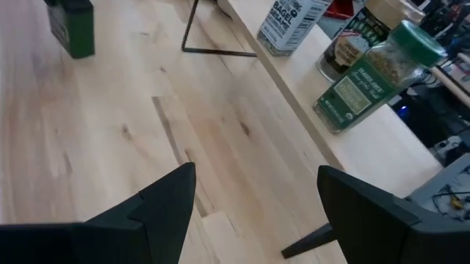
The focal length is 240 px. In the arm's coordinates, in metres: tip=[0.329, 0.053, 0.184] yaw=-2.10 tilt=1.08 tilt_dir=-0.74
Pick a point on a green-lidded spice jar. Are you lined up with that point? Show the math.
Green-lidded spice jar: at (389, 68)
Spot straight below the gripper: (176, 259)
Error right in the picture ≈ 0.116 m
Error up in the picture ≈ 0.112 m
Picture right, in the arm's axes = (cos(yaw), sin(yaw)) = (cos(-2.10), sin(-2.10)) = (-0.505, -0.863)
Picture up, in the arm's axes = (-sin(yaw), cos(yaw)) = (0.863, -0.505)
Move = error right · picture right + error up · picture up = 0.116 · (-0.505, -0.863) + 0.112 · (0.863, -0.505) = (0.038, -0.157) m
Goal = tip + move = (0.329, 0.053) + (0.038, -0.157) = (0.367, -0.104) m
Distance to move = √(0.038² + (-0.157)²) = 0.162 m
Lined up (within 0.02 m)? 0.162 ≥ 0.02, so no
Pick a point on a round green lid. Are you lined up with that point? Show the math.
Round green lid: at (424, 50)
Spot straight below the gripper: (176, 259)
Error right in the picture ≈ 0.125 m
Error up in the picture ≈ 0.109 m
Picture right, in the arm's axes = (cos(yaw), sin(yaw)) = (cos(-2.10), sin(-2.10)) = (-0.505, -0.863)
Picture up, in the arm's axes = (-sin(yaw), cos(yaw)) = (0.863, -0.505)
Move = error right · picture right + error up · picture up = 0.125 · (-0.505, -0.863) + 0.109 · (0.863, -0.505) = (0.031, -0.163) m
Goal = tip + move = (0.329, 0.053) + (0.031, -0.163) = (0.360, -0.110) m
Distance to move = √(0.031² + (-0.163)²) = 0.166 m
Lined up (within 0.02 m)? 0.166 ≥ 0.02, so no
